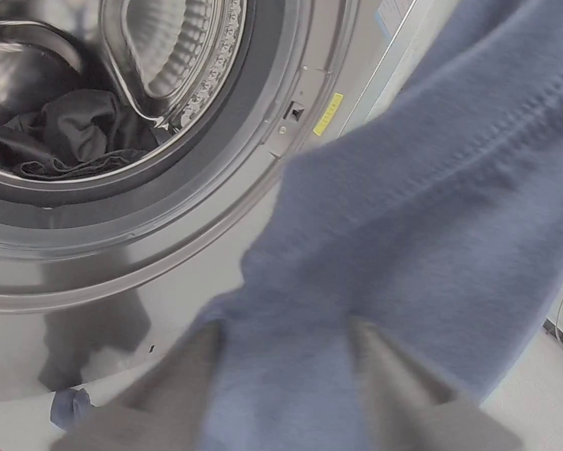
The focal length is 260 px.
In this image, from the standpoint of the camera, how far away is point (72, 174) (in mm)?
213

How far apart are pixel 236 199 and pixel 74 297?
0.192 metres

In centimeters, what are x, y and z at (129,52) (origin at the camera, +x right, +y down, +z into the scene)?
(-24.3, -26.3, 31.9)

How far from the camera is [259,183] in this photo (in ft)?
0.943

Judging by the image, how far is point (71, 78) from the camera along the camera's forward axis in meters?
0.282

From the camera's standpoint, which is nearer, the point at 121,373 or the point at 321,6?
the point at 321,6

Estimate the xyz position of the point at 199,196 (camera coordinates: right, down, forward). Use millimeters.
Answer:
(-77, -26, 238)

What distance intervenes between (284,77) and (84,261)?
0.792ft

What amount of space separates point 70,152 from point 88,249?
113mm

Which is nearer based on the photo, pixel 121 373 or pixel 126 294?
pixel 126 294

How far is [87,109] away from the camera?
0.218 meters

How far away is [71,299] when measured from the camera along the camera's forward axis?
0.674ft

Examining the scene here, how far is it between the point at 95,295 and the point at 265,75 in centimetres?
26.2

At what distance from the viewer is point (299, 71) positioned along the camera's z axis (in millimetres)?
221

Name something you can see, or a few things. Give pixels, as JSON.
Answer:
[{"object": "blue fabric garment", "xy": [452, 180]}]

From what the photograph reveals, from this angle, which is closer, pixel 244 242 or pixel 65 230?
pixel 65 230

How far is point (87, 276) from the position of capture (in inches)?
8.27

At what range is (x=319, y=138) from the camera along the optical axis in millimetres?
297
